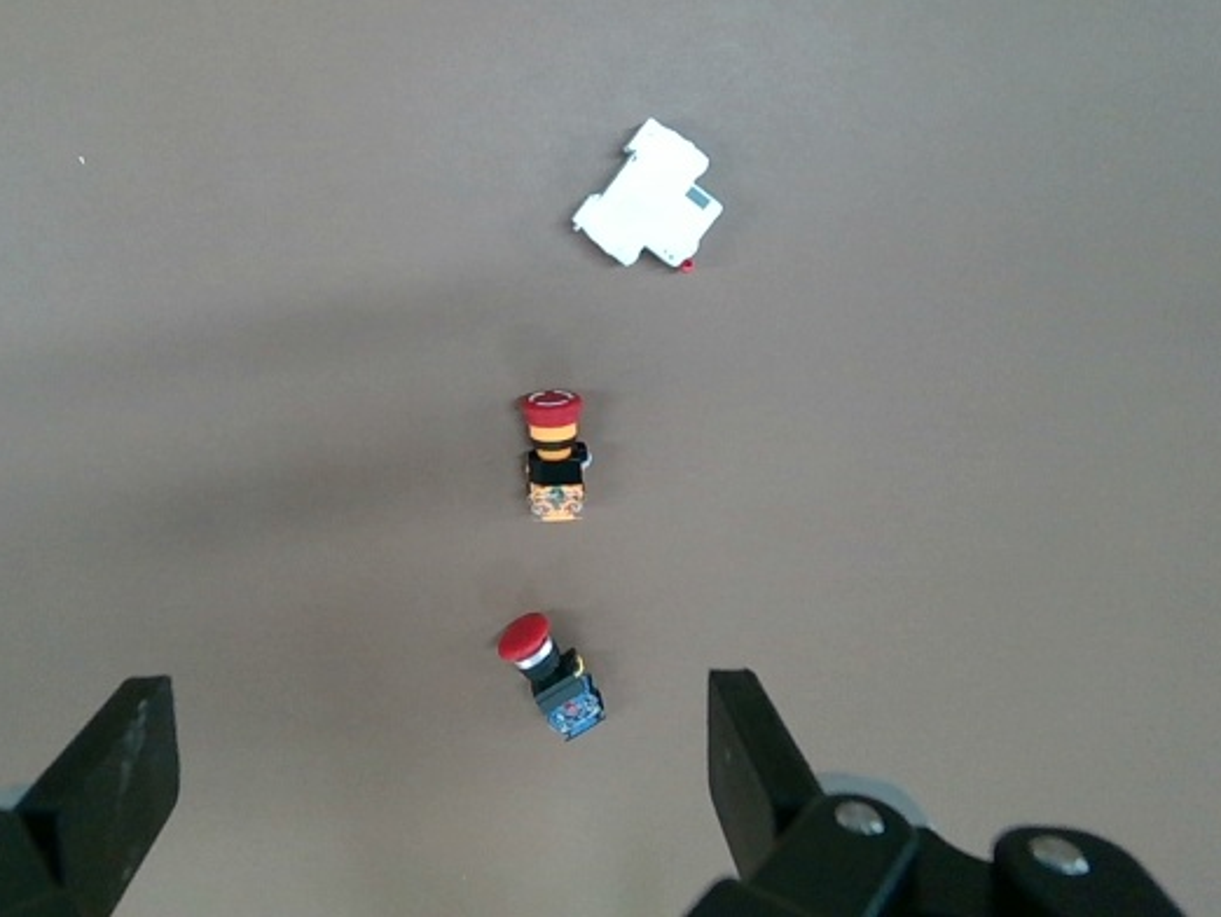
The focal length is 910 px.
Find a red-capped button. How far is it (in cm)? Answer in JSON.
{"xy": [525, 637], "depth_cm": 58.6}
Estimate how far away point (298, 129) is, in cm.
55.1
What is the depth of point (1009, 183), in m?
0.547
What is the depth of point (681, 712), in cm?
61.4
